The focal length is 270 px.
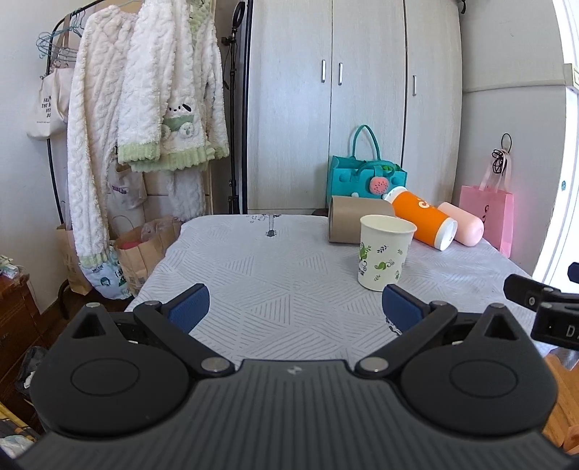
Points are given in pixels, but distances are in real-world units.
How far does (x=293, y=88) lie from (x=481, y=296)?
96.8 cm

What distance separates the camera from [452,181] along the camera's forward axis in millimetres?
1196

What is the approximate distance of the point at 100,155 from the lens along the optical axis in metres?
0.70

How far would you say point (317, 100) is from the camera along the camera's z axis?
100.2cm

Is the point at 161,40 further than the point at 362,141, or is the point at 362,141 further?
the point at 362,141

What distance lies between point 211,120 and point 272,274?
79.1 cm

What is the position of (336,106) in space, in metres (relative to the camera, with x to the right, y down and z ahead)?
(0.180, -0.472, 1.018)

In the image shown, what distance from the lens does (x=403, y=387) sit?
4.8cm

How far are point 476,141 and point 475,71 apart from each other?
1.175ft

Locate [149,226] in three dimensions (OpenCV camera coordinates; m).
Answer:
(-0.605, 0.018, 1.035)

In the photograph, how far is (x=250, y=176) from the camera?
1.08 metres

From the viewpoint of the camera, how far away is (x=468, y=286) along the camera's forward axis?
0.31 m

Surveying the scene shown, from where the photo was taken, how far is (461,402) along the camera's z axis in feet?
0.13

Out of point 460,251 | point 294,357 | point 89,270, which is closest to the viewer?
point 294,357

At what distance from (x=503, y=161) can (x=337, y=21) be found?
87.8 centimetres

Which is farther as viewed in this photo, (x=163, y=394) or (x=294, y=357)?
(x=294, y=357)

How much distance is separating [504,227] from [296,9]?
1.18 meters

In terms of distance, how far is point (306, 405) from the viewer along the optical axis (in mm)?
46

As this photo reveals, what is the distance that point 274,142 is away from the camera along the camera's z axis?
3.437 ft

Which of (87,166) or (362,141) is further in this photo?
(362,141)

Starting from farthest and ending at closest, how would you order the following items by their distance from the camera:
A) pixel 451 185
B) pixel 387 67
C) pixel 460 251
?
pixel 451 185 → pixel 387 67 → pixel 460 251

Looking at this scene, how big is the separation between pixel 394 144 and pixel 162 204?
112.3 centimetres

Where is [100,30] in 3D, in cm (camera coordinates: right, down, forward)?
(-61.6, -61.9, 52.7)
